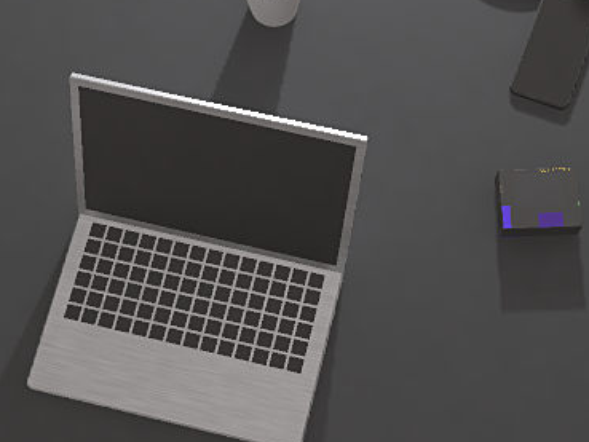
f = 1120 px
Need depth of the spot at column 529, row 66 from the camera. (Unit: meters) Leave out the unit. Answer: 1.28
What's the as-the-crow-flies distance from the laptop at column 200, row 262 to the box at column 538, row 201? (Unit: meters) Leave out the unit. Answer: 0.37
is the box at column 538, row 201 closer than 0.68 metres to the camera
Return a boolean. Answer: false
